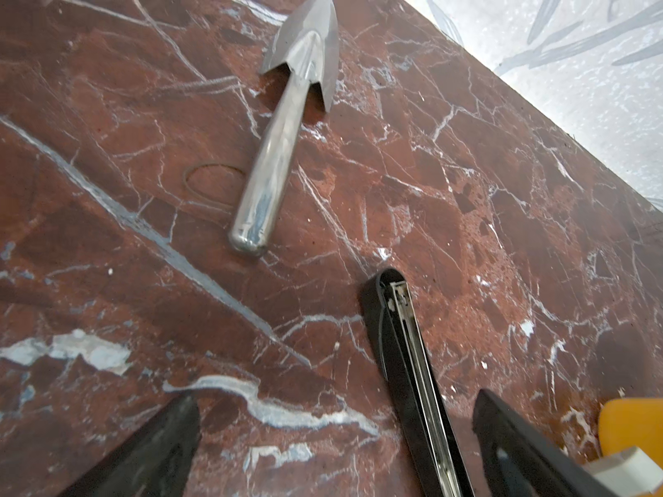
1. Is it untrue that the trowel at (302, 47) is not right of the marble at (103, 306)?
Yes.
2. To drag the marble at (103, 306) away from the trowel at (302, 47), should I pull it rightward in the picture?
No.
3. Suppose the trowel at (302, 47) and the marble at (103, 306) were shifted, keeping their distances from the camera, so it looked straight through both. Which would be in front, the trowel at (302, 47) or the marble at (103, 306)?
The marble.
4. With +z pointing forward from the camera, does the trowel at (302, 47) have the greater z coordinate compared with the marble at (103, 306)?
Yes.
